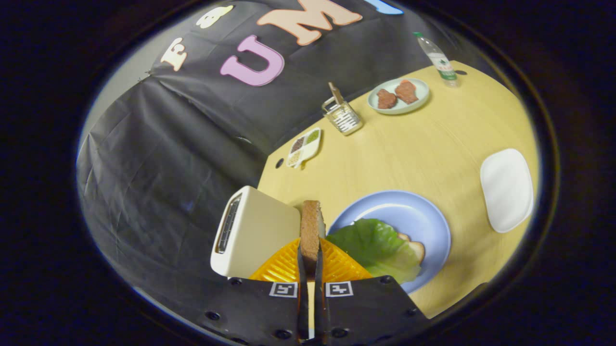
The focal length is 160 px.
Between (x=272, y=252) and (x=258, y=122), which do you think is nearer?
(x=272, y=252)

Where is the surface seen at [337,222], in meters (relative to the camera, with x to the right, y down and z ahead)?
(0.047, 0.089, 0.273)

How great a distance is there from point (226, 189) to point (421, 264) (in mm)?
874

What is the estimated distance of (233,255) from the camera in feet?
0.646

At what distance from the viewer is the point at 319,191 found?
1.330 feet

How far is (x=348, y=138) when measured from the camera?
440 mm

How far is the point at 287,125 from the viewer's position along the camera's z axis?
0.799 meters

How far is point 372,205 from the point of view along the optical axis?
0.845ft

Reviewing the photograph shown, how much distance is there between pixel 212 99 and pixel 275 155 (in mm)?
531

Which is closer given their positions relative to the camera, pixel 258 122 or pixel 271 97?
pixel 271 97

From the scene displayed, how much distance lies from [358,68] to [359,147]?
0.451 m

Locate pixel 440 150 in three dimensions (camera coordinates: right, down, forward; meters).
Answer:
(0.253, -0.065, 0.227)

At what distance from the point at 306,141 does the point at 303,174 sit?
0.161 meters

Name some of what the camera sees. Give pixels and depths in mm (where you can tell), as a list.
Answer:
- blue plate (414, 211): 206 mm
- leafy greens (373, 247): 207 mm
- white tray (506, 189)
- toaster (255, 235): 246 mm

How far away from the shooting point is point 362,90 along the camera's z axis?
575 mm

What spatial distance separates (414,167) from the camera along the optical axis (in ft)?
0.846

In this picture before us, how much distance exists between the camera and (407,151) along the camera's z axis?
0.285m
